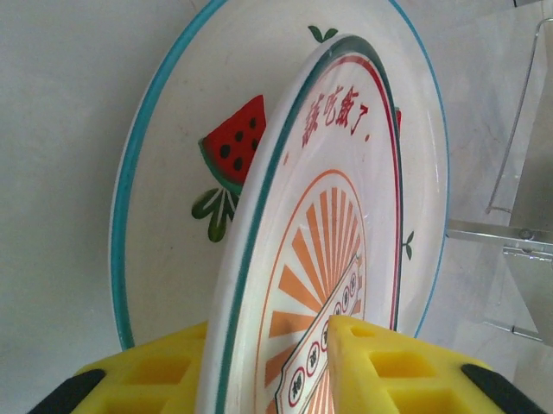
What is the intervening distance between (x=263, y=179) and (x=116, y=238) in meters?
0.05

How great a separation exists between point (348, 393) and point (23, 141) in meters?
0.09

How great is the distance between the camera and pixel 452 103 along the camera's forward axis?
26.1 cm

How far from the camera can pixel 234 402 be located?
0.202 ft

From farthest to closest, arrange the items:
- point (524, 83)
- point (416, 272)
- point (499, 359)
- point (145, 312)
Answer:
1. point (499, 359)
2. point (524, 83)
3. point (416, 272)
4. point (145, 312)

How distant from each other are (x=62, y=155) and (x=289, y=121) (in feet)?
0.20

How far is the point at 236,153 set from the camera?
12.2 cm

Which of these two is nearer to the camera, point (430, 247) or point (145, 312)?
point (145, 312)

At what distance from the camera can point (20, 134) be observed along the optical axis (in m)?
0.08

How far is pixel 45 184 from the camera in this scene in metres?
0.09

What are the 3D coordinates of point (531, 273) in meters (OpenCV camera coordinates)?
(0.209, 0.055, 0.275)

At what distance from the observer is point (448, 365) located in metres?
0.06

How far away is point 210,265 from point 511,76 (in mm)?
405

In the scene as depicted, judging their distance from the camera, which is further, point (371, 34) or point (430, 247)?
point (430, 247)

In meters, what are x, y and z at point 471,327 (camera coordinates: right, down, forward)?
(0.210, 0.131, 0.364)

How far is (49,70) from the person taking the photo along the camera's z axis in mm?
83

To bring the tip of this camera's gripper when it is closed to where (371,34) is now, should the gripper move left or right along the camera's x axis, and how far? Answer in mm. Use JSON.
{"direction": "right", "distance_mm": 44}

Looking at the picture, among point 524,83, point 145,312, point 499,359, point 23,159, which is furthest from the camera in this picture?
point 499,359

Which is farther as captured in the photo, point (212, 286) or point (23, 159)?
point (212, 286)

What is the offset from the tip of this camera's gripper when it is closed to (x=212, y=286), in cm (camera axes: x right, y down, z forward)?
(-2.5, -0.6, 3.0)

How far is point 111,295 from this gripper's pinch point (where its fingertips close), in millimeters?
51

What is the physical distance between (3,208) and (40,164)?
1.3cm

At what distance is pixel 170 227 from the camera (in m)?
0.11

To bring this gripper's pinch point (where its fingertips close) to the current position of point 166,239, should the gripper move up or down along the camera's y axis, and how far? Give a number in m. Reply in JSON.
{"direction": "up", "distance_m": 0.024}

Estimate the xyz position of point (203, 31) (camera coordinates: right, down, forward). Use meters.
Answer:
(-0.024, -0.057, 0.110)

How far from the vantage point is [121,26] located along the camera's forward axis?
93 millimetres

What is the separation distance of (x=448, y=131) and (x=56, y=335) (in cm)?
27.5
